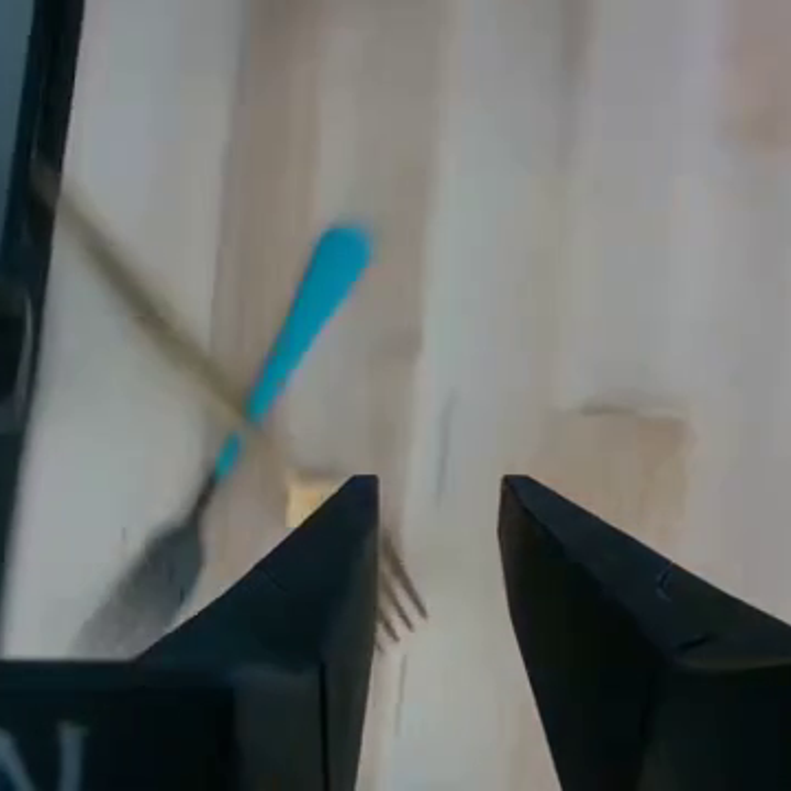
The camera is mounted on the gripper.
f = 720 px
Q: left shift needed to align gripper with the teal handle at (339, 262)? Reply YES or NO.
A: YES
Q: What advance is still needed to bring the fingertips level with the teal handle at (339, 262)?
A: about 15.5 centimeters
